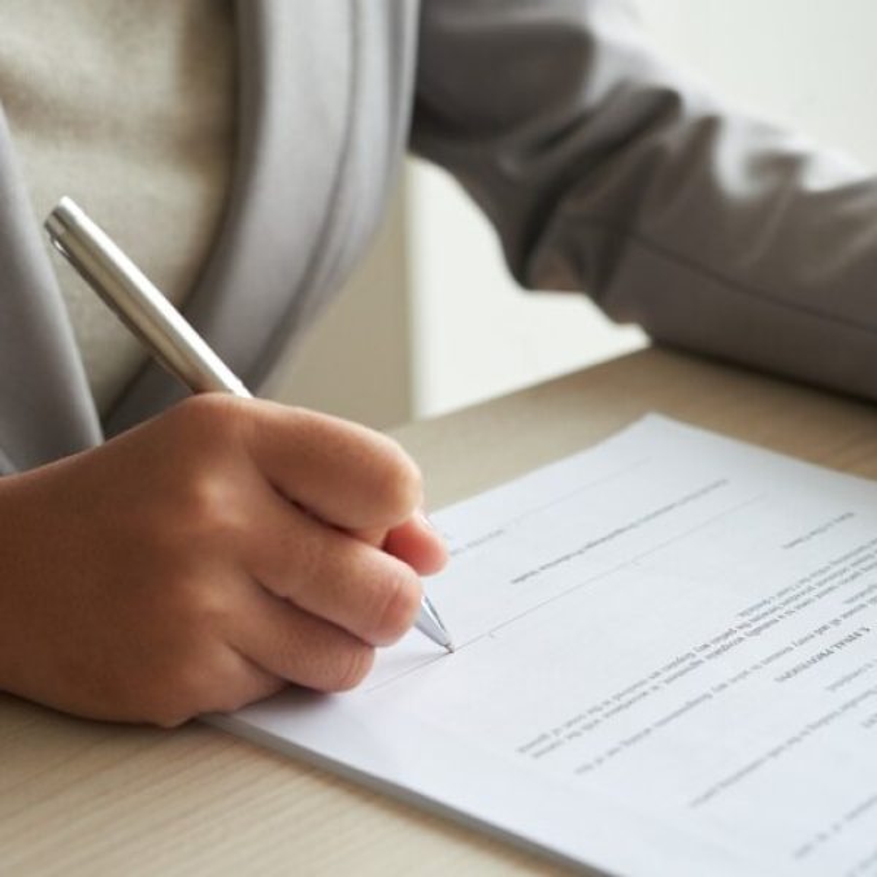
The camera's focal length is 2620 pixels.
**Question:** What is the longest measurement of the silver pen seen at (x=160, y=325), in centimeters?
**Answer:** I'd put the silver pen seen at (x=160, y=325) at 12.8 centimeters.

**Question:** Give me the width of the silver pen seen at (x=160, y=325), please. Use centimeters.
**Answer:** My estimate is 1.0 centimeters.

**Question:** What's the range from the camera to the silver pen seen at (x=160, y=325), in centimeters?
**Answer:** Maybe 56.8 centimeters.

